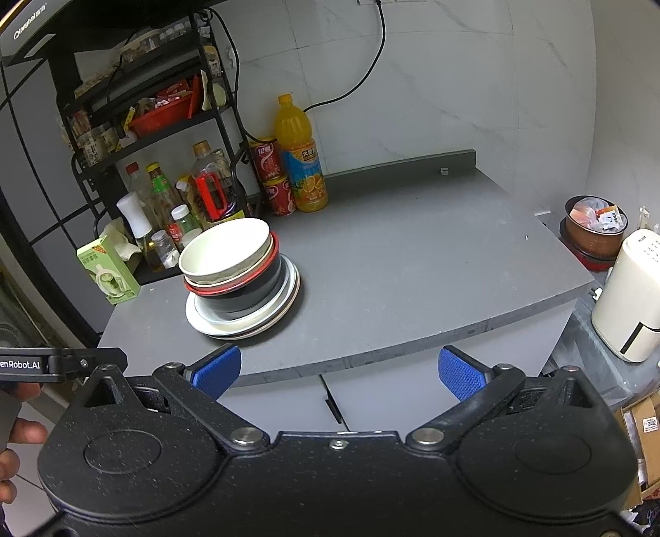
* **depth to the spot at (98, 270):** 0.507 metres
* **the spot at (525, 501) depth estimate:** 0.033 metres
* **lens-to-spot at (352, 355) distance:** 0.366 metres
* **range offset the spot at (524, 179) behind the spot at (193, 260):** 0.380 metres
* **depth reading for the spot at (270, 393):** 0.424 metres
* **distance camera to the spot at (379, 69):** 0.560 metres
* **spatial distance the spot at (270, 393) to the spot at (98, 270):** 0.459 metres
